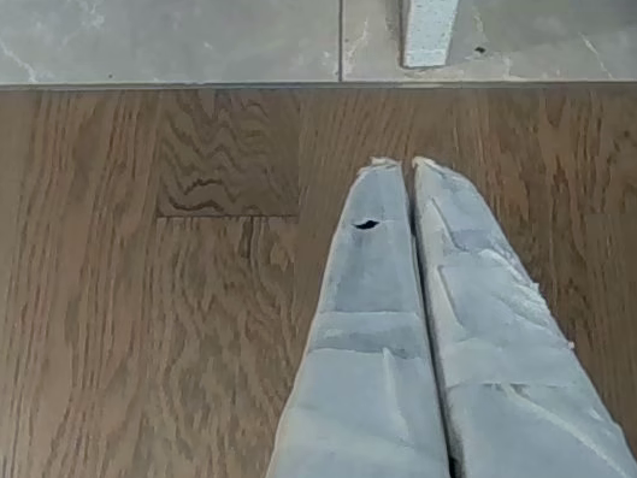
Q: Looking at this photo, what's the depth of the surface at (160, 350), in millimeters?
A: around 698 mm
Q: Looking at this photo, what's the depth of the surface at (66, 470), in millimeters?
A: around 673 mm
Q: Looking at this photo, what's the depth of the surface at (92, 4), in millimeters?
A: around 805 mm
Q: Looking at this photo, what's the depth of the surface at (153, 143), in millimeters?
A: around 757 mm
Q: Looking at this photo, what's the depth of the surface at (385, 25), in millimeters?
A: around 786 mm
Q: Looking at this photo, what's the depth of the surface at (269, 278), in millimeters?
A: around 715 mm
